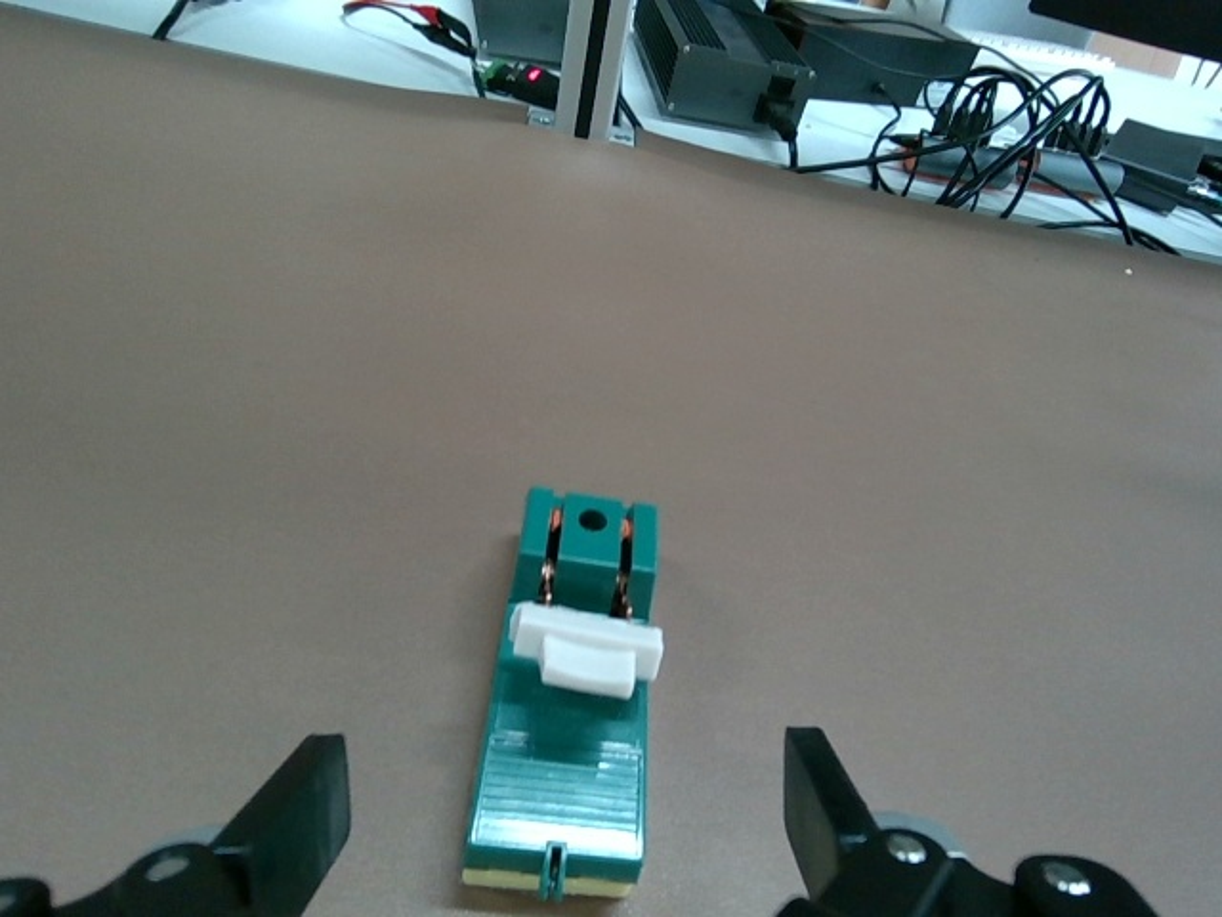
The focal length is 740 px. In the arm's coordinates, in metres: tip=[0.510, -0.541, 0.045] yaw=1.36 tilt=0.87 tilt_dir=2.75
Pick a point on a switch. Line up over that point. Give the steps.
Switch: at (566, 721)
Spot straight below the gripper: (558, 781)
Error right in the image ≈ 0.001 m
Error up in the image ≈ 0.016 m
Image right, in the arm's axes = (cos(yaw), sin(yaw)) = (cos(1.36), sin(1.36)) = (0.209, 0.978)
Image up, in the arm's axes = (-sin(yaw), cos(yaw)) = (-0.978, 0.209)
Move = error right × image right + error up × image up = 0.001 × (0.209, 0.978) + 0.016 × (-0.978, 0.209) = (-0.015, 0.004) m
Target = tip + move = (0.510, -0.541) + (-0.015, 0.004) = (0.495, -0.537) m
Length of the move = √((-0.015)² + 0.004²) = 0.016 m
Lined up already (within 0.02 m)? 0.016 < 0.02, so yes
